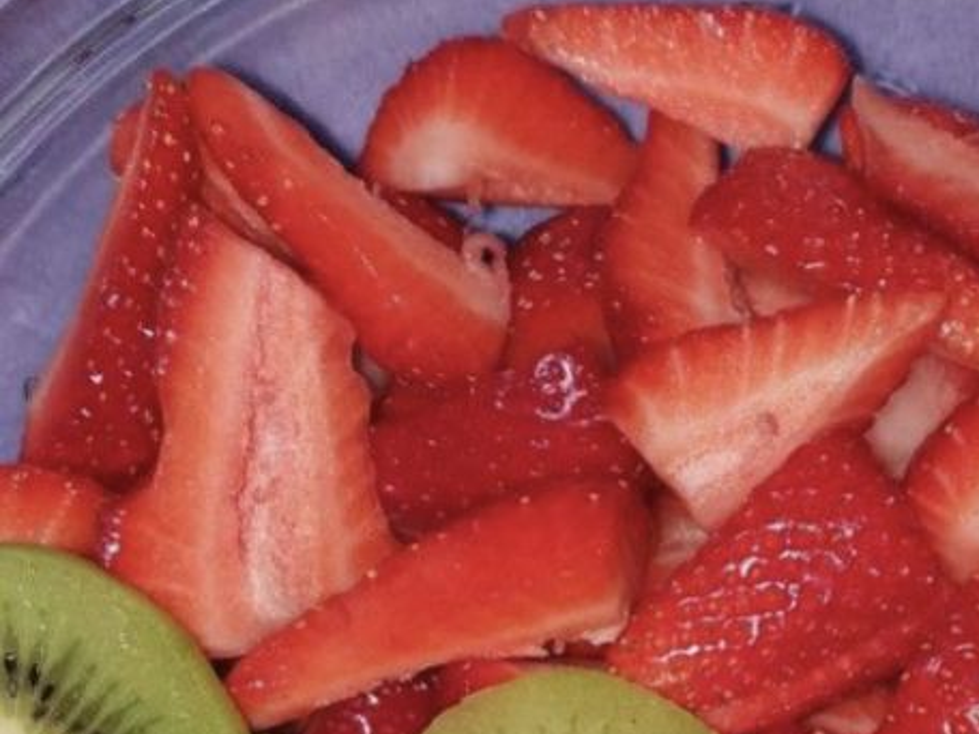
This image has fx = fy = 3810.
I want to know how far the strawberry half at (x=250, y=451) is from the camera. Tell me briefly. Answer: The depth at the strawberry half at (x=250, y=451) is 15.7 in.
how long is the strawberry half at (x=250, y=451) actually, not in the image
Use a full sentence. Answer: Tip to tip, the strawberry half at (x=250, y=451) measures about 1.7 in.
